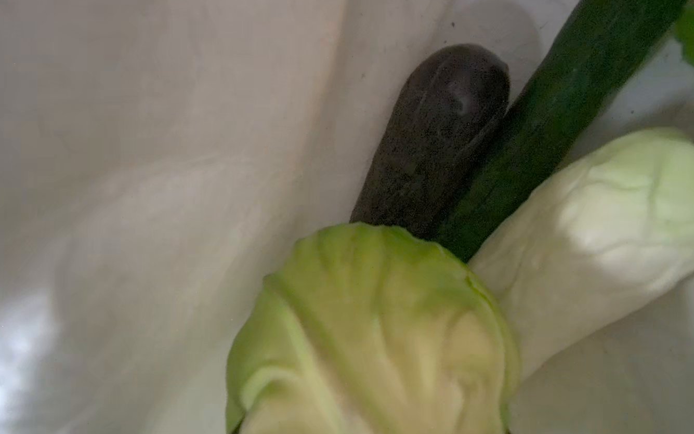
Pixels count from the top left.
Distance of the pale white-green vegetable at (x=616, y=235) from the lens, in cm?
about 8.1 centimeters
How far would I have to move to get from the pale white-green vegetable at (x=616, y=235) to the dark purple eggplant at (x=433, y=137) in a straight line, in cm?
about 6.4 centimeters
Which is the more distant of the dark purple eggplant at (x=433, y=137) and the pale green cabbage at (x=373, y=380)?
the dark purple eggplant
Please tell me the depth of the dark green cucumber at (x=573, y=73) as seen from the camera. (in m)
about 0.114 meters
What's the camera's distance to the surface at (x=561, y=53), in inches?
about 4.6 inches
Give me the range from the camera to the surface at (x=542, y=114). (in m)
about 0.119 meters
